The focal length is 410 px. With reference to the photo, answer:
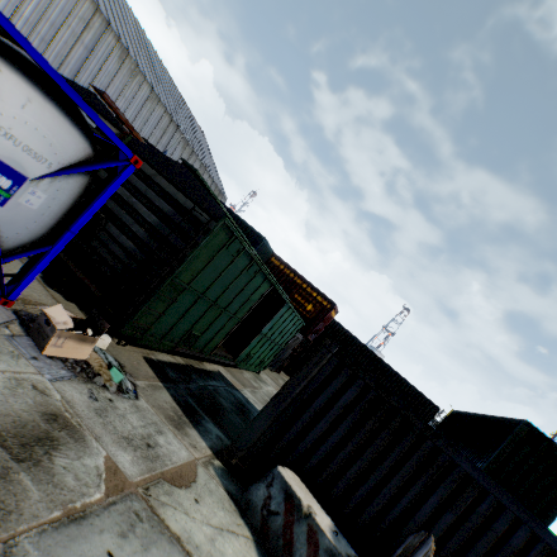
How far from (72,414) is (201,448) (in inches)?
109

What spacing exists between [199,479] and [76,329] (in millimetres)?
3069

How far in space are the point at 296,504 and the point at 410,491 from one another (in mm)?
2027

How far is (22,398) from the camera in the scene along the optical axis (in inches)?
175

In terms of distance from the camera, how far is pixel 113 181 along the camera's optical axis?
6218 mm

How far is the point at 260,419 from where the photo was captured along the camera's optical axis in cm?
719

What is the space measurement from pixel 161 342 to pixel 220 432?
2650mm

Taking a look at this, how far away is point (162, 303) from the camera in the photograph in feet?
28.5

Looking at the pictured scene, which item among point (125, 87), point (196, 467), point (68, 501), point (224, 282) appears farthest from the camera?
point (125, 87)

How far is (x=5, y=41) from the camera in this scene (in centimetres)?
452

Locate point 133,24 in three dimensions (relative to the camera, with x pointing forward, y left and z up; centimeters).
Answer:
(4412, 1528, 2635)

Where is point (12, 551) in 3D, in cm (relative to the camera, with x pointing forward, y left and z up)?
(282, 198, -203)

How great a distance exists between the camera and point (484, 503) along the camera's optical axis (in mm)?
6245

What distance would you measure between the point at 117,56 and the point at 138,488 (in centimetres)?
3942

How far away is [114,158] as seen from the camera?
6.06 meters

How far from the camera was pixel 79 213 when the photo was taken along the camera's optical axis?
20.3ft

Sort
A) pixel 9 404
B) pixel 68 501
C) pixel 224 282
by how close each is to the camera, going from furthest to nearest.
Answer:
1. pixel 224 282
2. pixel 9 404
3. pixel 68 501

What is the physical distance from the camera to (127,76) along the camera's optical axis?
37.3 metres

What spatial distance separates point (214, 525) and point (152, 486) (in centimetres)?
104

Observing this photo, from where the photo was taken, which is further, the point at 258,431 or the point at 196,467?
the point at 258,431

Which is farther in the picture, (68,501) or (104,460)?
(104,460)

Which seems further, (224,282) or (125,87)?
(125,87)

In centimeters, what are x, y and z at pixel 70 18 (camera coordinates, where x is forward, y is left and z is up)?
(3084, 1535, 1892)
